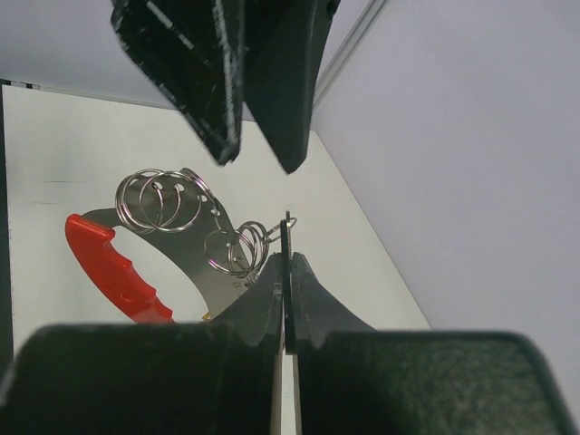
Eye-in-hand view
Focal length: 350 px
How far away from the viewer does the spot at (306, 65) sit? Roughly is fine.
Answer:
17 cm
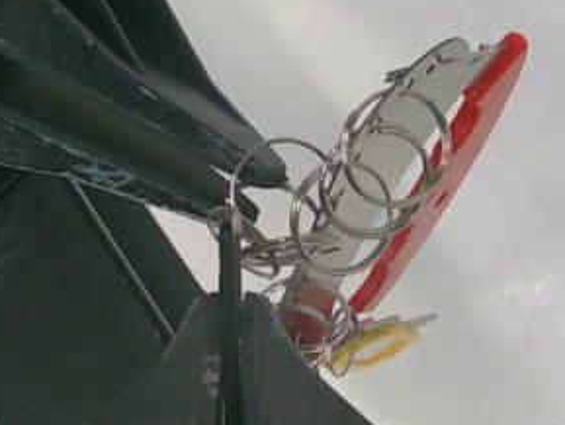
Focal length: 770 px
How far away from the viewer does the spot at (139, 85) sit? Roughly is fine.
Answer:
15 cm
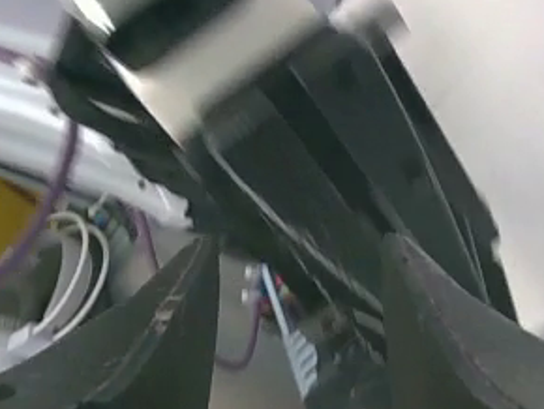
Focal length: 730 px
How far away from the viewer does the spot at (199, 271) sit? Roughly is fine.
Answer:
12 cm
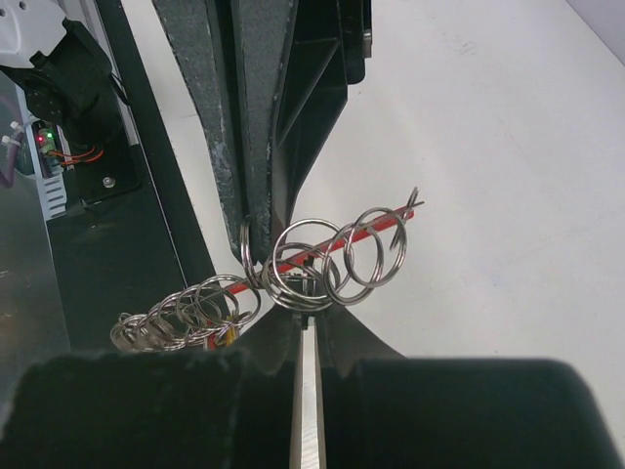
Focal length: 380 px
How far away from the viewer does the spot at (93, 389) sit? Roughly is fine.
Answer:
3 cm
